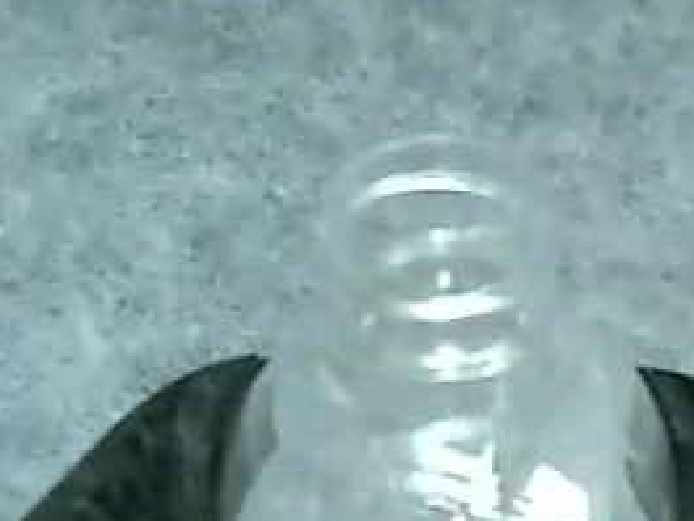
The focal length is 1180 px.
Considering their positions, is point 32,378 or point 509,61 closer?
point 509,61

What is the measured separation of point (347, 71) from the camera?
0.168 m

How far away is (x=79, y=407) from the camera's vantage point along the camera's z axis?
193mm

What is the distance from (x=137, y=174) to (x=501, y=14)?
5.8cm

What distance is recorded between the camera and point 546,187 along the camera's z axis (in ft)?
0.564

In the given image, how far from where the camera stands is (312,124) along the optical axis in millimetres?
171

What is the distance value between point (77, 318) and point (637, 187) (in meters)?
0.087

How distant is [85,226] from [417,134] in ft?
0.169

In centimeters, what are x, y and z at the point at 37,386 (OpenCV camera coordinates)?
(-4.7, 1.9, 19.2)

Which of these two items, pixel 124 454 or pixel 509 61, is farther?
pixel 509 61

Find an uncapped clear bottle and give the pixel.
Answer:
(438,310)

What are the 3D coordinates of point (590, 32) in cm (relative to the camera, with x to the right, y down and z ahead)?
(3.4, -3.2, 16.2)

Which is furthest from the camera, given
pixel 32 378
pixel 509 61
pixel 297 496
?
pixel 32 378

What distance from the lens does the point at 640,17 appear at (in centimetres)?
16.0

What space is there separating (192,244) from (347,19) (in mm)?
42

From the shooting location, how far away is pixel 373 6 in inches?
6.43

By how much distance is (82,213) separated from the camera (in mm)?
180

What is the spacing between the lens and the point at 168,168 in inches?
6.92
